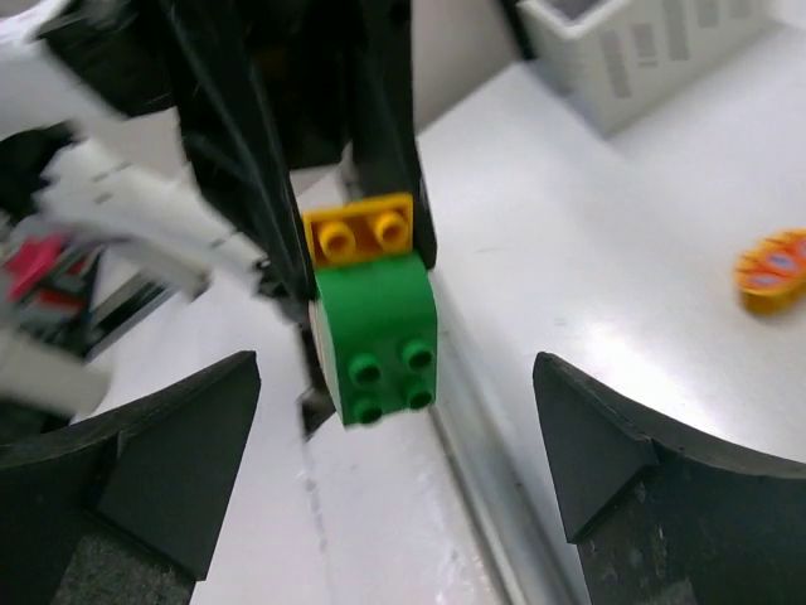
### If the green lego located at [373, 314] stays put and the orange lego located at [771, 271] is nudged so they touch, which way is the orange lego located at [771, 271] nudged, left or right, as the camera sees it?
left

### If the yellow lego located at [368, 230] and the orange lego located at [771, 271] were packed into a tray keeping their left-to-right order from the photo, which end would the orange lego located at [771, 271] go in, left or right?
right

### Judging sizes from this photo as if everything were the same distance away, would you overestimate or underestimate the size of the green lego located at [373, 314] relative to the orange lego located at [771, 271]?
overestimate

